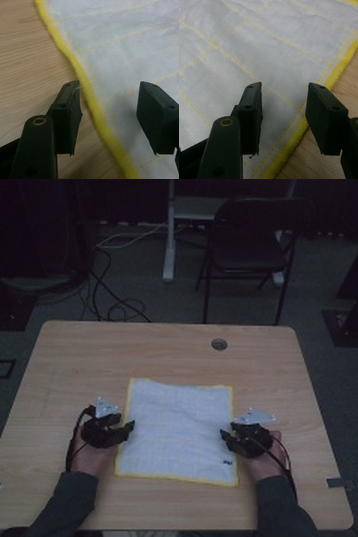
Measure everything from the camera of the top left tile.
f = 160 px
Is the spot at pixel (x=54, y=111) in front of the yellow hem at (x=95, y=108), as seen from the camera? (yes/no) yes
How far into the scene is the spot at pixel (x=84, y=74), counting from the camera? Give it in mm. 126 mm or so.
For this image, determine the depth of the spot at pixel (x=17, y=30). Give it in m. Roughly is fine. It's 0.14 m away.
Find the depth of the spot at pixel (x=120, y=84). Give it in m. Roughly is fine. It's 0.12 m away.
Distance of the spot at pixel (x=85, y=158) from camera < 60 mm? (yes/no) no
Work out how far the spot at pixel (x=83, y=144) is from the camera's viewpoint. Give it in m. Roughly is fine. Its depth is about 0.10 m.
